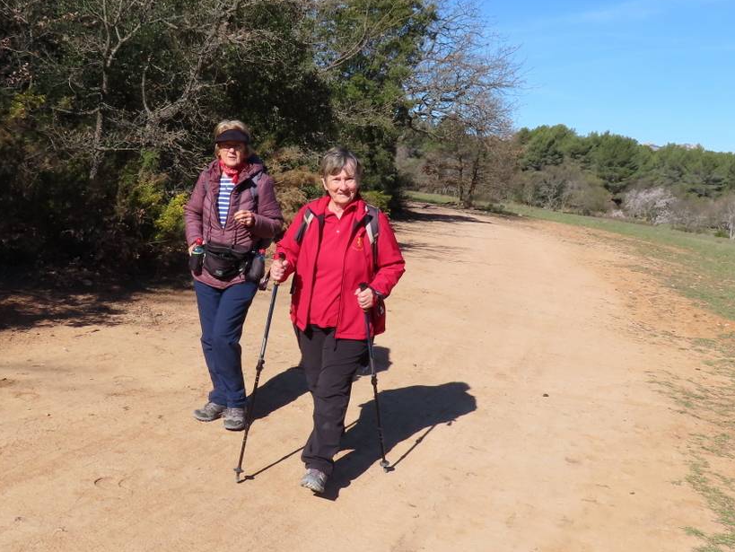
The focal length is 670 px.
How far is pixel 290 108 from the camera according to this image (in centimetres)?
1486

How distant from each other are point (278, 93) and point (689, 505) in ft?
39.9

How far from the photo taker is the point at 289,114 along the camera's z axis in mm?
14956

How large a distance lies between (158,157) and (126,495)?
7.74 m

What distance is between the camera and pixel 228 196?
4446 millimetres

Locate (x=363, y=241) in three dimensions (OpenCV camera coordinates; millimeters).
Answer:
(-19, -201, 3911)

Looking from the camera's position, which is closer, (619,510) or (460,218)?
(619,510)

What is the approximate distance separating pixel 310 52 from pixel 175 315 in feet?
32.0

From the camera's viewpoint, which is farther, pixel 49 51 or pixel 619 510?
pixel 49 51

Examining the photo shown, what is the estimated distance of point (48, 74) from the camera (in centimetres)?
1029

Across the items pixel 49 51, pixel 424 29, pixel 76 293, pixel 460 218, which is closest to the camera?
pixel 76 293

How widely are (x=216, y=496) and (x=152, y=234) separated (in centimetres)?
541

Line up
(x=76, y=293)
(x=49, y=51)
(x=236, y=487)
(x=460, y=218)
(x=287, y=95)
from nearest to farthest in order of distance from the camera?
(x=236, y=487) → (x=76, y=293) → (x=49, y=51) → (x=287, y=95) → (x=460, y=218)

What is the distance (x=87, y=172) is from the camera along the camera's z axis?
8.64 m

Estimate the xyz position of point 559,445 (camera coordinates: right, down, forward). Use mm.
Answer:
(1457, 1284, 5040)

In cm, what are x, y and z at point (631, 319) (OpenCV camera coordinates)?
(428, 70, 1066)

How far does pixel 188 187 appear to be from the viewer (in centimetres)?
1140

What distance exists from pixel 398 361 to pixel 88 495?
364 cm

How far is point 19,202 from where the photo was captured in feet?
24.6

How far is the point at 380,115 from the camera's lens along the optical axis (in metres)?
23.0

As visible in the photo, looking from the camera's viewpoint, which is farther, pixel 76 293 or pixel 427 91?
pixel 427 91

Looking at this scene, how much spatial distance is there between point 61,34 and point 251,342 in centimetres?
666

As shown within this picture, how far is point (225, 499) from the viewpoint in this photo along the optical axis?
373cm
